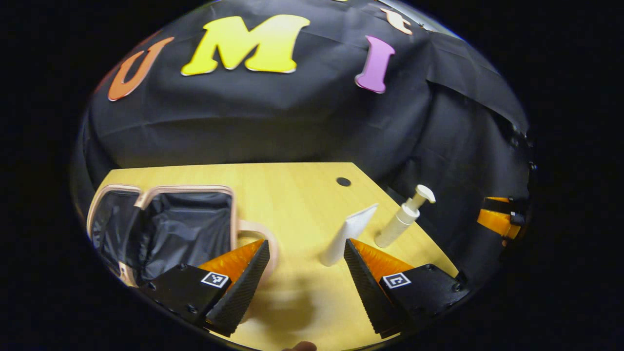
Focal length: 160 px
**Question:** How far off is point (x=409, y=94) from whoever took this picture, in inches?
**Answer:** 18.3 in

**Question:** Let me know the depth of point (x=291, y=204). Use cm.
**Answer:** 38.0 cm

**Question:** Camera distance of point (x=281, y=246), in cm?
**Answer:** 27.1 cm

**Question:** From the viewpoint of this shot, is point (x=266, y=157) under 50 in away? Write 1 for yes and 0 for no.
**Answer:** 1

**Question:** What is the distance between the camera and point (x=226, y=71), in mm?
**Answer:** 277 mm

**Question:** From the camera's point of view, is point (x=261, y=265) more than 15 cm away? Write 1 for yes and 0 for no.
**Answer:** 0

